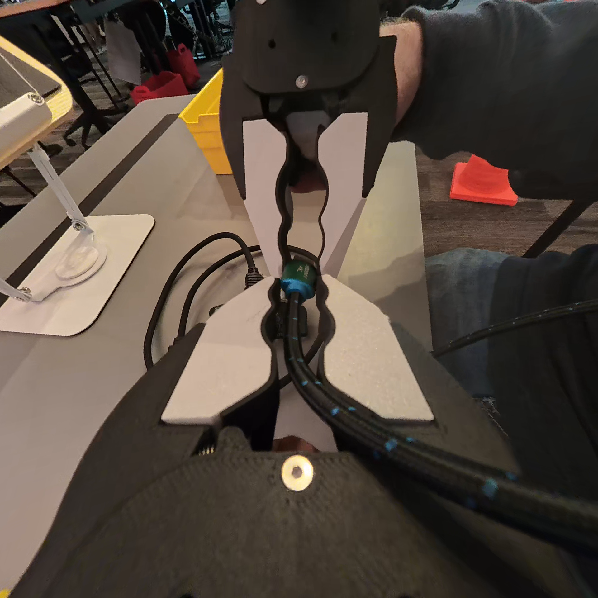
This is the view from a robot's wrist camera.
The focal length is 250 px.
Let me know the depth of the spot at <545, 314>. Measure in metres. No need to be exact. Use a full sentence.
Seen from the camera, the spot at <545, 314> lies at a depth of 0.19 m.
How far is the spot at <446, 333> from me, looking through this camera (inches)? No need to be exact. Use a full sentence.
The spot at <446, 333> lies at roughly 11 in from the camera.
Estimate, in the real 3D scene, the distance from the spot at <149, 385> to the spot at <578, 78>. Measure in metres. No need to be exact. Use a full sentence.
The Euclidean distance from the spot at <149, 385> to the spot at <578, 78> measures 0.31 m.
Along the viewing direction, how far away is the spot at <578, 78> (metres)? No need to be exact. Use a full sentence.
The estimated depth of the spot at <578, 78> from the camera is 0.17 m.
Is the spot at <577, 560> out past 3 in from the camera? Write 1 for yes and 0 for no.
1
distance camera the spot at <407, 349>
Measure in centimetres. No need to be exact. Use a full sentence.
The spot at <407, 349> lies at roughly 8 cm from the camera.
